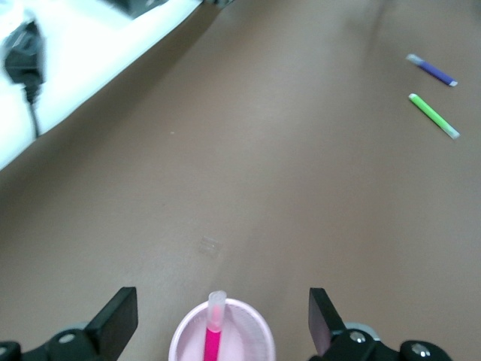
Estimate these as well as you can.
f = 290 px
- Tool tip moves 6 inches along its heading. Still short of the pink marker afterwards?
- no
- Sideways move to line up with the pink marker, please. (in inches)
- left 0.5 inches
